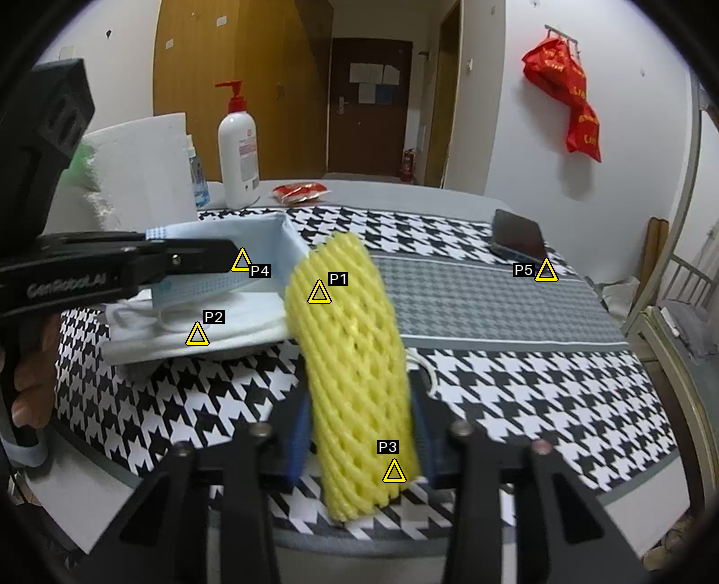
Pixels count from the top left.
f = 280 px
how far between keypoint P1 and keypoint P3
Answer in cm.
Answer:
7.5 cm
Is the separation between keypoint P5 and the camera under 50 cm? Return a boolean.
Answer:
True
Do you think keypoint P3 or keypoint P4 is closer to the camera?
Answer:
Keypoint P3
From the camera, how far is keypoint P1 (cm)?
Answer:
11.0 cm
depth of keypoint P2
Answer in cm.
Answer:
12.2 cm
